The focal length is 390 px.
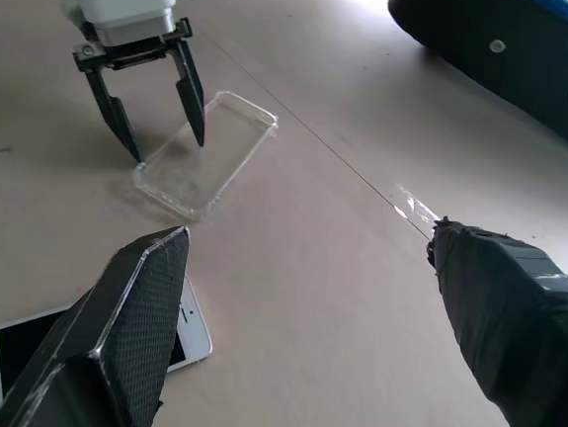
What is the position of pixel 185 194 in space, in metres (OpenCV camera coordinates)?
(-0.074, -0.015, 0.291)

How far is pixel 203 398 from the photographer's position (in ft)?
0.69

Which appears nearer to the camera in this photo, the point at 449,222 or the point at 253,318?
the point at 449,222

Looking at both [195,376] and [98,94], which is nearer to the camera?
[195,376]

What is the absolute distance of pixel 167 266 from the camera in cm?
8.6

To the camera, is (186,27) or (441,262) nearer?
(441,262)

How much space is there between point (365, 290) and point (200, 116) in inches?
7.06

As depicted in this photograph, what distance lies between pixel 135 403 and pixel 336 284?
0.21 m

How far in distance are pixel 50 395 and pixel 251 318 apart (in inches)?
7.60

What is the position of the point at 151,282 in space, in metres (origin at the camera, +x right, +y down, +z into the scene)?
(-0.026, 0.013, 0.075)

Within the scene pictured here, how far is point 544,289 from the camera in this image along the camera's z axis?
65mm

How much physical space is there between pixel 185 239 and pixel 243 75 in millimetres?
303

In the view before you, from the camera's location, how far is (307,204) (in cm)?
30.2

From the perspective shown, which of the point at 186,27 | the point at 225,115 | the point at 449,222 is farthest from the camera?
the point at 225,115

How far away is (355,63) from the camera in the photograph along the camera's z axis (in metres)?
0.43

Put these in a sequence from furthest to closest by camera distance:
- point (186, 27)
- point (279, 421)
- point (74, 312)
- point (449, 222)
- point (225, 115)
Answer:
point (225, 115)
point (186, 27)
point (279, 421)
point (449, 222)
point (74, 312)

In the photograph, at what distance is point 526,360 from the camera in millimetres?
66

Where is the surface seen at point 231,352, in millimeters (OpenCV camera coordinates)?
(-31, 81, 227)

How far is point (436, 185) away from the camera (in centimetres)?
32.9

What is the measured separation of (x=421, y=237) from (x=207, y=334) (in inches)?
7.05

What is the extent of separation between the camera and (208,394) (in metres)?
0.21

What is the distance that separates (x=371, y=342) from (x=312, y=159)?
0.16 metres

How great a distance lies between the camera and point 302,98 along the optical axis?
0.38m
